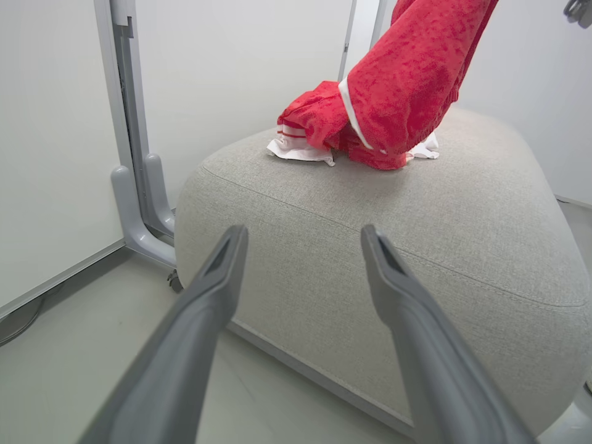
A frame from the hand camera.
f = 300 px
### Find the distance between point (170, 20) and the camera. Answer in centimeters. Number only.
58.3

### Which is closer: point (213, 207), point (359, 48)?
point (213, 207)

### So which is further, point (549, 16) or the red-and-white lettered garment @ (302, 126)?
point (549, 16)

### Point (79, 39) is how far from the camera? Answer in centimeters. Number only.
46.1

